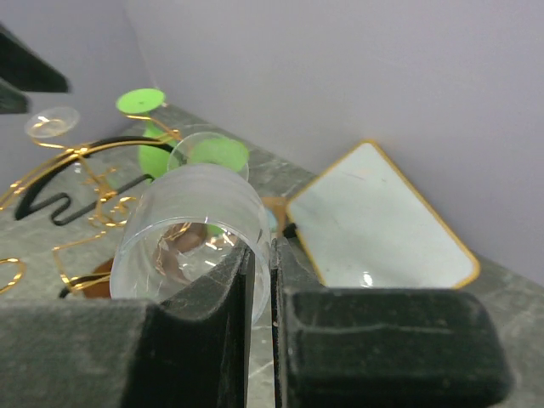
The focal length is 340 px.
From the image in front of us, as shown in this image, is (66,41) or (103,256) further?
(66,41)

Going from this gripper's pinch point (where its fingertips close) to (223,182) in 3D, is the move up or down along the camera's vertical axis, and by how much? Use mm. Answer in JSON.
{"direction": "up", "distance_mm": 27}

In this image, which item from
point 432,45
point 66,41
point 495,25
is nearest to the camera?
point 495,25

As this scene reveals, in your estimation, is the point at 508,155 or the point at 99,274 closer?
the point at 508,155

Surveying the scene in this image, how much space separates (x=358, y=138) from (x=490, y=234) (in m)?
0.281

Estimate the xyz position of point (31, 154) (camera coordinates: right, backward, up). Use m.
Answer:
(-0.585, -0.782, 0.112)

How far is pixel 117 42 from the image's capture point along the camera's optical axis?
0.830m

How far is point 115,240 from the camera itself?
0.670 m

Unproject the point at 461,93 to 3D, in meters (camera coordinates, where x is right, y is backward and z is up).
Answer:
(0.252, -0.458, 0.150)

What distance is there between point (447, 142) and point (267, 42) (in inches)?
14.30

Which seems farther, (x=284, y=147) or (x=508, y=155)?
(x=284, y=147)

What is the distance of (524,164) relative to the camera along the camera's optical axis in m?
0.462

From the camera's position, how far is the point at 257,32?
2.023ft

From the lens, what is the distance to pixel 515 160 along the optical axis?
0.466 metres

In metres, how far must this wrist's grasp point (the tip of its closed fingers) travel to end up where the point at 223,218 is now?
0.023

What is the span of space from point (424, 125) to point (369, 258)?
8.95 inches

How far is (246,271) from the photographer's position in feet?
0.328

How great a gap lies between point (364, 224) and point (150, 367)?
0.548 meters

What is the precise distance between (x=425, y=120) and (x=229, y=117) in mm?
487

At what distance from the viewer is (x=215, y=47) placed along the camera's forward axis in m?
0.710

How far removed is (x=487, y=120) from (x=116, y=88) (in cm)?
85.4

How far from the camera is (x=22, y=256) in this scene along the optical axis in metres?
0.657

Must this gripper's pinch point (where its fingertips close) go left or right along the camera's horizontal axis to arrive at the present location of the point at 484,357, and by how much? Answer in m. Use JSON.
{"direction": "right", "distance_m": 0.023}

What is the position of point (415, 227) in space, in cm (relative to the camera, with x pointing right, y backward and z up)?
(20.7, -50.5, -3.9)

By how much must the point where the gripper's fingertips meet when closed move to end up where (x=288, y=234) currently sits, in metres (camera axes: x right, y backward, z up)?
(0.022, -0.484, -0.045)

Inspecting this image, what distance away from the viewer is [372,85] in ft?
1.760

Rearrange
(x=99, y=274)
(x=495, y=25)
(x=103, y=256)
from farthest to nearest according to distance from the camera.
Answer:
(x=103, y=256)
(x=99, y=274)
(x=495, y=25)
